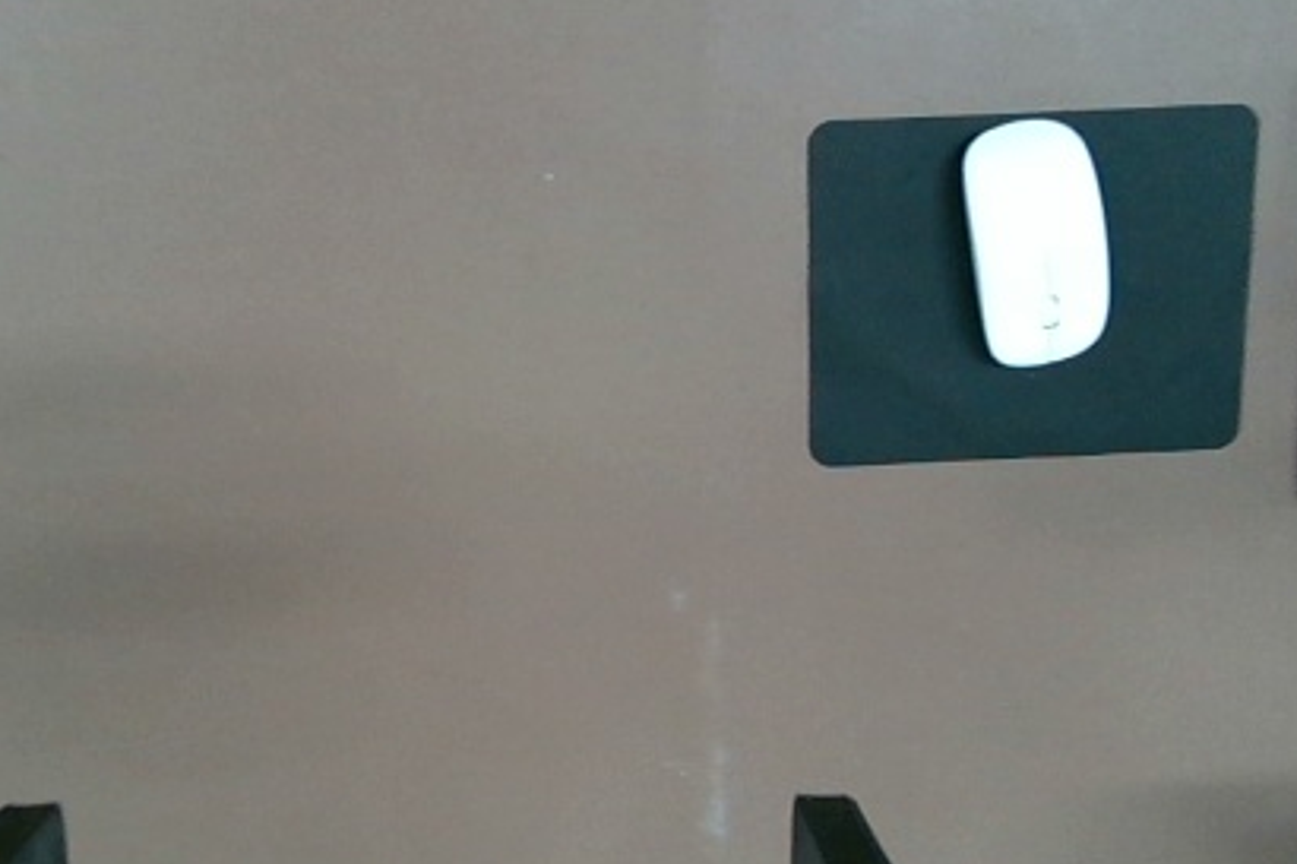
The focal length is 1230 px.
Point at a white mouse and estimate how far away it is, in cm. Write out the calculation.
Pixel: (1026, 172)
Edges: (1023, 120), (1054, 361)
Size in pixels = √((1054 − 1023)² + (361 − 120)²) = 243 px
Physical size ≈ 11.2 cm
Distance = focal length × physical size ÷ size in pixels = 1230 × 11.2 ÷ 243 = 56.7 cm
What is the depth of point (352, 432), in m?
0.584
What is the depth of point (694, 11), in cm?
54.5
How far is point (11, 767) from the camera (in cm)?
62.0
